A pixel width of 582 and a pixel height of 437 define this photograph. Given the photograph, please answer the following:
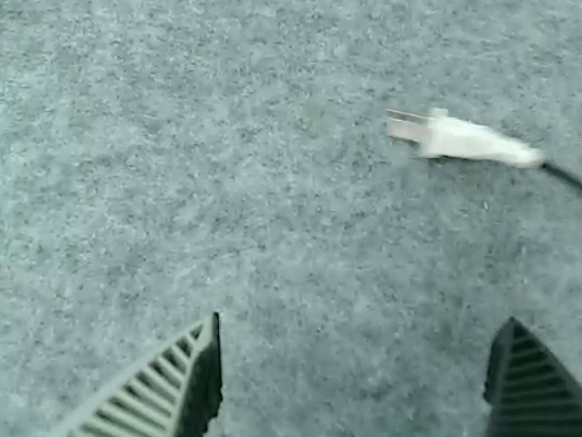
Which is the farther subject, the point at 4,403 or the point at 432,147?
the point at 432,147

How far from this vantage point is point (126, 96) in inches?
7.37

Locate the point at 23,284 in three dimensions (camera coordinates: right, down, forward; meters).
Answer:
(-0.075, 0.019, 0.162)

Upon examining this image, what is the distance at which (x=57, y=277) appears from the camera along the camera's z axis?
16.3 cm

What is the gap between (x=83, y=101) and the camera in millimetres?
186

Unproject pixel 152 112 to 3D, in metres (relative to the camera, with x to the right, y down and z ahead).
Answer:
(-0.045, -0.034, 0.186)

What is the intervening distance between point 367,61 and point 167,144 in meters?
0.073

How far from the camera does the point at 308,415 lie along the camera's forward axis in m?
0.155

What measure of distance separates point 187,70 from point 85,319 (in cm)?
8.7

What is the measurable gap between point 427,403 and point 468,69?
0.364ft

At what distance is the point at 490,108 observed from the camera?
19.5 centimetres

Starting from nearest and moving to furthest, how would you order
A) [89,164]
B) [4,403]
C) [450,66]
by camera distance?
[4,403], [89,164], [450,66]

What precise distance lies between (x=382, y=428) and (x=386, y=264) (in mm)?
46

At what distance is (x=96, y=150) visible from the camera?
179mm

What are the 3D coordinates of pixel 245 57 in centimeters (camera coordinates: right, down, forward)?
(-1.6, -5.4, 19.6)

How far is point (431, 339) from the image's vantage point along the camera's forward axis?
16.7cm

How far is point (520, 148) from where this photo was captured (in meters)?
0.187

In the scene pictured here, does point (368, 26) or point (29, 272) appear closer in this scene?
point (29, 272)

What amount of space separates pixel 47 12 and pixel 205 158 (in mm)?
79

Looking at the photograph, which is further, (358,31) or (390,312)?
(358,31)

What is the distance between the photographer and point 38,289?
161 mm

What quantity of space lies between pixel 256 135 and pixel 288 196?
0.023 m

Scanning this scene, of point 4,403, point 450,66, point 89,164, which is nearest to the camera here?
point 4,403
